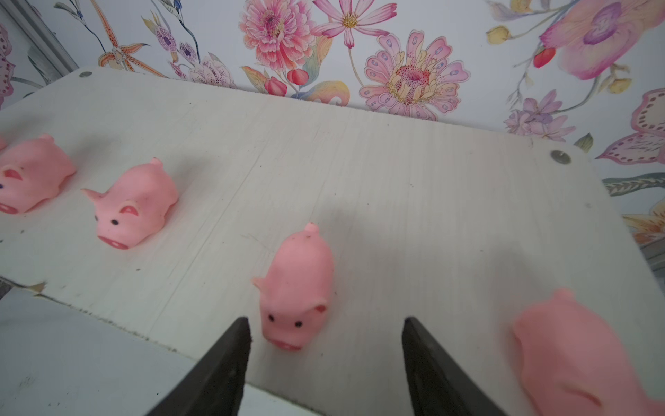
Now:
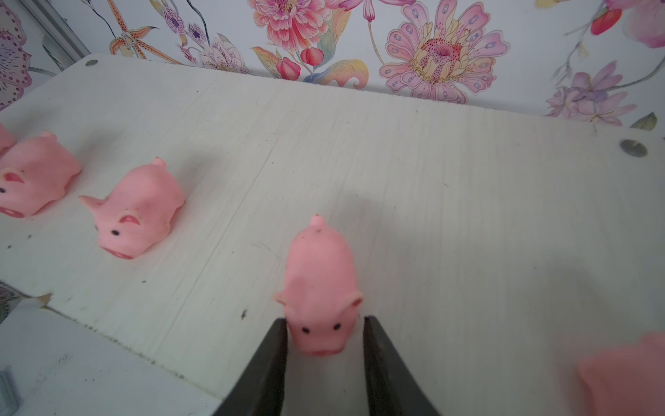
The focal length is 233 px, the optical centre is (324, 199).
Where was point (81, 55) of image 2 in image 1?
[68, 67]
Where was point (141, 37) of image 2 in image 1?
[132, 53]
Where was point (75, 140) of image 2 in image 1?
[69, 144]
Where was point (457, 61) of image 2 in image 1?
[426, 85]
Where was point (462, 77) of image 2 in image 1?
[432, 99]
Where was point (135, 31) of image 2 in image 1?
[126, 47]
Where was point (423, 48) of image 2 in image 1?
[397, 73]
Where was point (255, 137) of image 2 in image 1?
[244, 144]
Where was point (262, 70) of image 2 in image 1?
[250, 87]
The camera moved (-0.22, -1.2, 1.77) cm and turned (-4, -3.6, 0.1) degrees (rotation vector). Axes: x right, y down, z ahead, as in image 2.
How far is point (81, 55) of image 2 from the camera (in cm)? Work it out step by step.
Same point in image 1: (68, 67)
Lens distortion: small, but non-square pixels can throw off triangulation
Depth ≈ 49.4 cm
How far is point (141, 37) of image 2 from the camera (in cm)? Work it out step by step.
Same point in image 1: (132, 53)
Lens distortion: small, but non-square pixels can throw off triangulation
Depth ≈ 43.6 cm
